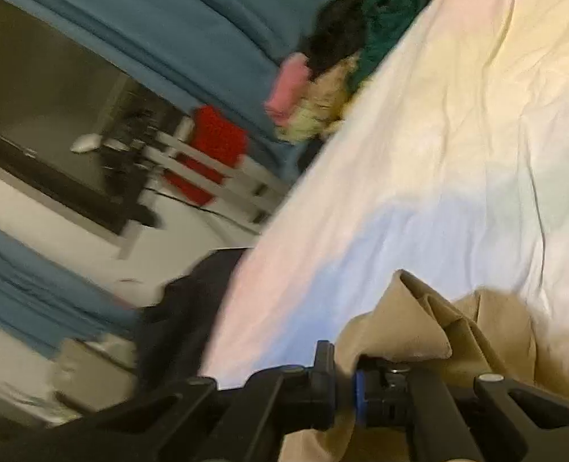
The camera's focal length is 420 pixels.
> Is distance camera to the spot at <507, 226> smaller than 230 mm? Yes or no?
no
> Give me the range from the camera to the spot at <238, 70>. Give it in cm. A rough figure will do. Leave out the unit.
148
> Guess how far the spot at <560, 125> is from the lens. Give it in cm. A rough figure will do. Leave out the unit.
29
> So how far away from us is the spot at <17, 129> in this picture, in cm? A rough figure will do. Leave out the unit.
166
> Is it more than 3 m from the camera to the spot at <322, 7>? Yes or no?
no
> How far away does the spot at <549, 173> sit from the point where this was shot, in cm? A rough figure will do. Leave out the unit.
29
